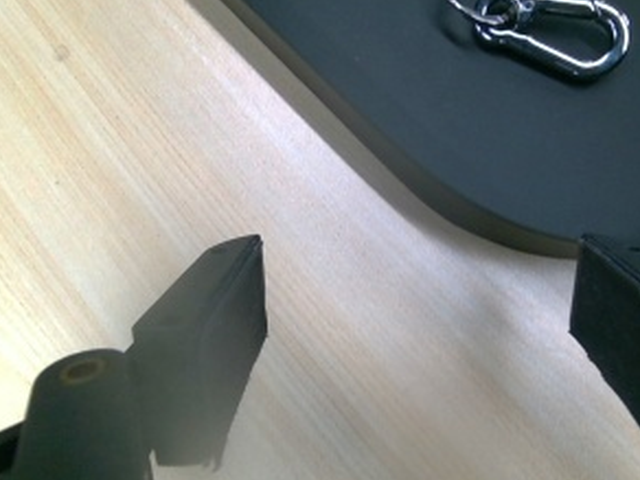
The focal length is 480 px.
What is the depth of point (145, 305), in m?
0.148
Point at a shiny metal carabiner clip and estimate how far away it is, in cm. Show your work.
Location: (509, 1)
Edge pixels: (477, 11), (626, 49)
Size in pixels = sqrt((626 - 477)**2 + (49 - 11)**2) = 154 px
Actual size ~ 4.9 cm
Depth = focal length * actual size / size in pixels = 480 * 4.9 / 154 = 15.3 cm
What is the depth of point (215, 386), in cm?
7.2
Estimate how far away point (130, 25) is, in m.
0.167
